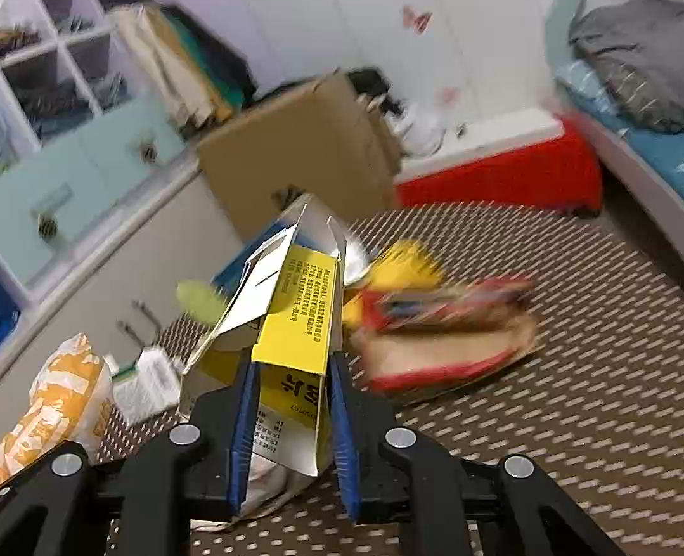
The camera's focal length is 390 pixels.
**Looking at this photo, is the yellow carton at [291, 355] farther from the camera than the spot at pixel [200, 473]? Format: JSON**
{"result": true}

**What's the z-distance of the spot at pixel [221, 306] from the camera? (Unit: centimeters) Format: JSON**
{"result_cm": 32.5}

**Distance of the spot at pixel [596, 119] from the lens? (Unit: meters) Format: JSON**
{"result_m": 1.055}

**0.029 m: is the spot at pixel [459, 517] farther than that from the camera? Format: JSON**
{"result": true}

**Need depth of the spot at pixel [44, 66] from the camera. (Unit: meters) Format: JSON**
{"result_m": 0.764}

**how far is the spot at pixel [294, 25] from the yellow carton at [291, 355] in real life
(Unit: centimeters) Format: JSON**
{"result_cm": 166.2}

